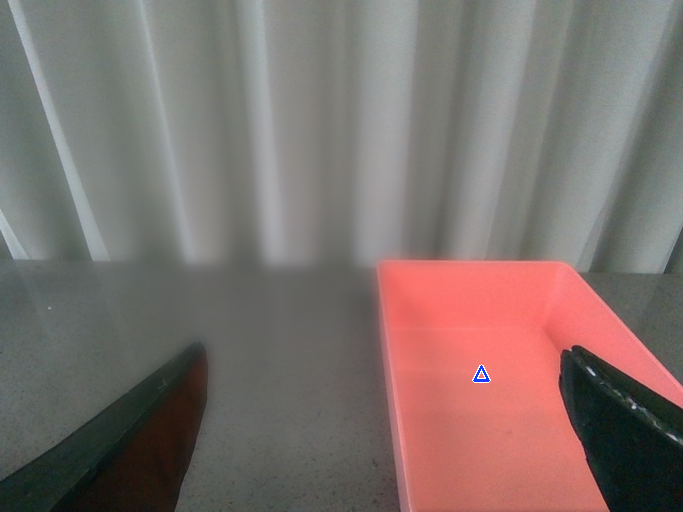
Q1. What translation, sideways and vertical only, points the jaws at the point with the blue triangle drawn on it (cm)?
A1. 15.2 cm to the right; 29.0 cm down

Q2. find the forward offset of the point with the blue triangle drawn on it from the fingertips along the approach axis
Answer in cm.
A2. 28.5 cm

